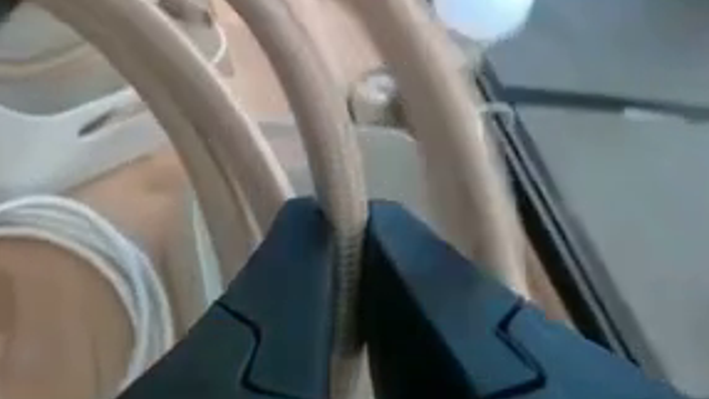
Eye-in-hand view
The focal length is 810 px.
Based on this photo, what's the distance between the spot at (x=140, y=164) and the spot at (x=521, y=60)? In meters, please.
Just about 2.188 meters.
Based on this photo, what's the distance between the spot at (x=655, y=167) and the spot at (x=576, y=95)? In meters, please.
Just about 0.306 meters.
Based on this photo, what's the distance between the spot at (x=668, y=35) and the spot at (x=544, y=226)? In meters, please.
Just about 2.733 meters.
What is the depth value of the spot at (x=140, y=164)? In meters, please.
Somewhere near 0.452 meters.
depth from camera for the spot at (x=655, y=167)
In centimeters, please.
It's 243.4 centimeters away.
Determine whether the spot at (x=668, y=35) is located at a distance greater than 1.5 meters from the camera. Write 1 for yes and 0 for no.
1
